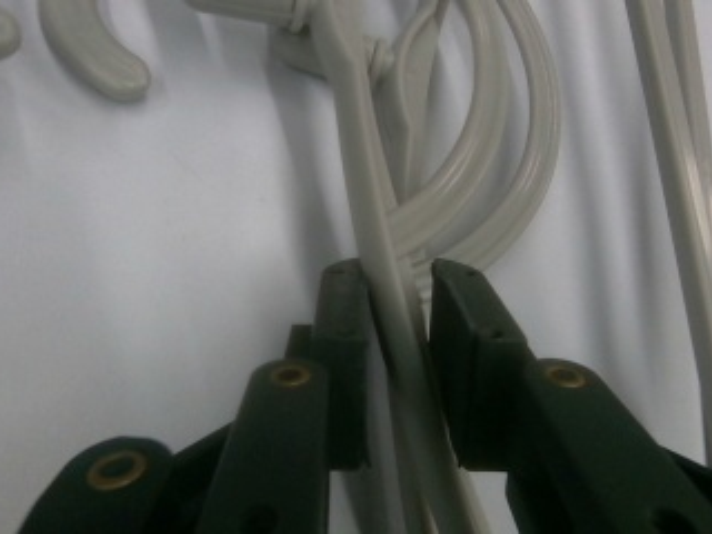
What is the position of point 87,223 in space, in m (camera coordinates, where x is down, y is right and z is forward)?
(-0.009, -0.058, 0.104)

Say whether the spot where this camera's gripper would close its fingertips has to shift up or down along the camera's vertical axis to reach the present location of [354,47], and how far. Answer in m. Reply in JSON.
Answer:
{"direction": "up", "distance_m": 0.052}

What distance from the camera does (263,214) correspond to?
0.118 m

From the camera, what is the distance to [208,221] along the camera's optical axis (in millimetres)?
113

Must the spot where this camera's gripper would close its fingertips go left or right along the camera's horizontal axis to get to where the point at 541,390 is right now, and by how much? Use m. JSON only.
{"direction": "right", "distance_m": 0.017}

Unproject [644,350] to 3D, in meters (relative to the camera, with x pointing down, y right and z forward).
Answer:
(0.025, 0.088, 0.147)

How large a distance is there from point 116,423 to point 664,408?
145 mm

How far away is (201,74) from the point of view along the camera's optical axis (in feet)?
0.399

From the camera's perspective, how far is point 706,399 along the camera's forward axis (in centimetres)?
13.6

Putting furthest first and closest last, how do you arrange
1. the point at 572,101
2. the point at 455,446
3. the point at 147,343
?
the point at 572,101, the point at 147,343, the point at 455,446

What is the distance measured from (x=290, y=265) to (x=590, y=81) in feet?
0.428

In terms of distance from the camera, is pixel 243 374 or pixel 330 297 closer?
pixel 330 297

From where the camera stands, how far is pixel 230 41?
0.415ft

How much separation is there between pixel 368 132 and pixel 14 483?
3.71 inches

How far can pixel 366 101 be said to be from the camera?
9.8 cm

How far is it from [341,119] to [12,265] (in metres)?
0.073

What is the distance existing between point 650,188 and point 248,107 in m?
0.137

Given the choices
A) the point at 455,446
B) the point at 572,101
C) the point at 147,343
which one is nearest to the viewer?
the point at 455,446

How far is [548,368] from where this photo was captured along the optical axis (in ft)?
0.228

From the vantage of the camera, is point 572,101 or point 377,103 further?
point 572,101

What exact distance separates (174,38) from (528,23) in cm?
10.6

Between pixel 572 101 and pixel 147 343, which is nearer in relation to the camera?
pixel 147 343

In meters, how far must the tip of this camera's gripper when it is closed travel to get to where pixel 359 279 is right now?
0.024

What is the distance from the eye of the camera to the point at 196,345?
105mm

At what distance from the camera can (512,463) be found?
0.236ft

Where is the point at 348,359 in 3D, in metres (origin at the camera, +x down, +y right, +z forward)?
(0.014, -0.001, 0.071)

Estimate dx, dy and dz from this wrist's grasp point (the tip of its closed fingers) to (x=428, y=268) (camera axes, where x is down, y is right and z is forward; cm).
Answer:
(-0.6, 0.7, -0.9)
